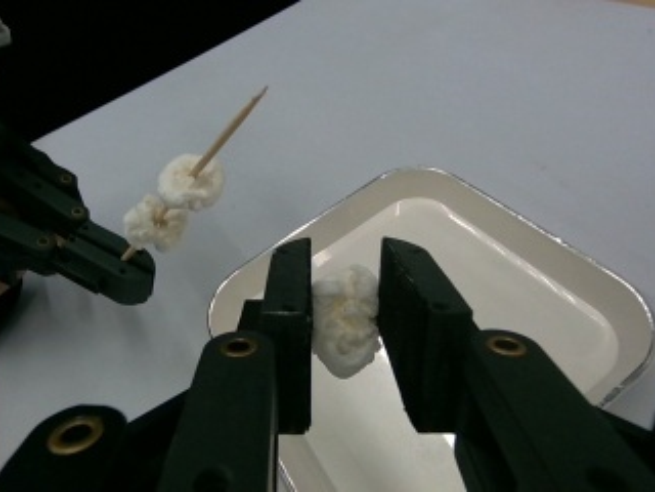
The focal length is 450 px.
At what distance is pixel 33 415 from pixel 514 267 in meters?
0.26

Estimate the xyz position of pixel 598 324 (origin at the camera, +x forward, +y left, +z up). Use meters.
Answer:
(0.187, -0.111, -0.032)

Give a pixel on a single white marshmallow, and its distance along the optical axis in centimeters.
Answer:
[342, 320], 9.0 centimeters

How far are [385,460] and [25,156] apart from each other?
0.20 meters

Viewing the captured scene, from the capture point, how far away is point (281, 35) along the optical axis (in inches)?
18.75

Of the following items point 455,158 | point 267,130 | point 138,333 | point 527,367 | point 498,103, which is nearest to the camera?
point 527,367

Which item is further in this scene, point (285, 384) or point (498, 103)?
point (498, 103)

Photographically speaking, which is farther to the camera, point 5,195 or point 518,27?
point 518,27

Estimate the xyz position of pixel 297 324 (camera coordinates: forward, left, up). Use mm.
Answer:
(74, 5, -13)

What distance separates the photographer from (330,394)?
0.20 m

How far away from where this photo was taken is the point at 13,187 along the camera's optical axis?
18.4cm

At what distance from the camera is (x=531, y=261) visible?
0.21m

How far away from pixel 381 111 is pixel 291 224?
0.12 metres

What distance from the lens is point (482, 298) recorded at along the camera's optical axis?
0.680 feet

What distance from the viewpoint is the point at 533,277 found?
0.686 ft

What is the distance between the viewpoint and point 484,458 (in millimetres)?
63

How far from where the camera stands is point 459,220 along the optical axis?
0.794 feet

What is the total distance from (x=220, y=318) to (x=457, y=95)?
0.23 m

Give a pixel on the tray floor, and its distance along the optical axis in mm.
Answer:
(533,298), 201 mm
